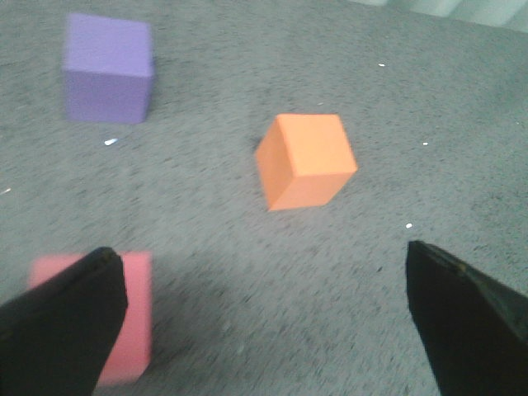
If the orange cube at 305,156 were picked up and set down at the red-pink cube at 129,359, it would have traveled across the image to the left.
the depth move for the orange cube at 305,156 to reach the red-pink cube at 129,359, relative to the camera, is closer
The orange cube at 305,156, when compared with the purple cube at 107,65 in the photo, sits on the right.
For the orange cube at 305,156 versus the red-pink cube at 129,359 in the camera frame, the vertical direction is up.
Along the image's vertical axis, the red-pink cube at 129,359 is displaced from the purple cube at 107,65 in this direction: down.
